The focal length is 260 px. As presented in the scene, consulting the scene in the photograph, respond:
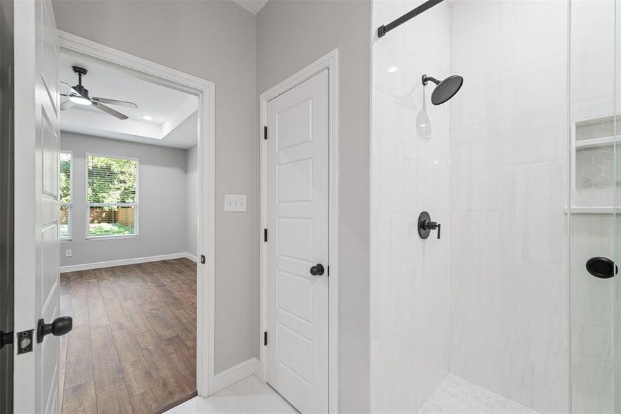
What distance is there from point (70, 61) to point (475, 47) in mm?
3868

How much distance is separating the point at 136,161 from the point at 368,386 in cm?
657

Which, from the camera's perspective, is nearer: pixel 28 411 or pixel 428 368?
pixel 28 411

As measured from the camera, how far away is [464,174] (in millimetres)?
1900

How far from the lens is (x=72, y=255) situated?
16.7ft

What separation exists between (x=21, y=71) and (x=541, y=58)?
2.42 meters

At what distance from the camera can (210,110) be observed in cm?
181

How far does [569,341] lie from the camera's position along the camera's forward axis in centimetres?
72

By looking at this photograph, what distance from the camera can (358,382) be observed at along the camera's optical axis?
1.31 meters

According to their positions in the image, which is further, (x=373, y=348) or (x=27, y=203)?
(x=373, y=348)

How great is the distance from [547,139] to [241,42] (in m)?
2.21

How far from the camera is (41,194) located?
2.48 ft

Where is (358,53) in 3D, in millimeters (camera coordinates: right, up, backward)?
(245, 779, -1305)

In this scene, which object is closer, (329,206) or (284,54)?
(329,206)

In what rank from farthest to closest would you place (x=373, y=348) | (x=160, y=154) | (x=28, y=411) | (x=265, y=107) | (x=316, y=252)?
(x=160, y=154), (x=265, y=107), (x=316, y=252), (x=373, y=348), (x=28, y=411)

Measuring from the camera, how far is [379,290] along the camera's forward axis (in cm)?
130

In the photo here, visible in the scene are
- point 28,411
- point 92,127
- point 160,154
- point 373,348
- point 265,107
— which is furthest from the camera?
point 160,154

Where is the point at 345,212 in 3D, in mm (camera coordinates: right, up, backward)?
(188, -31, -1376)

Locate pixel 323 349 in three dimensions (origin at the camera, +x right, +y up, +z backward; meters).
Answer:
(0.08, -0.82, -1.48)

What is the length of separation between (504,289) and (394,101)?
145 cm

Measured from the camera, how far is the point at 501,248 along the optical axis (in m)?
1.74

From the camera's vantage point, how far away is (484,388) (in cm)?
180

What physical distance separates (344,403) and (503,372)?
1.17m
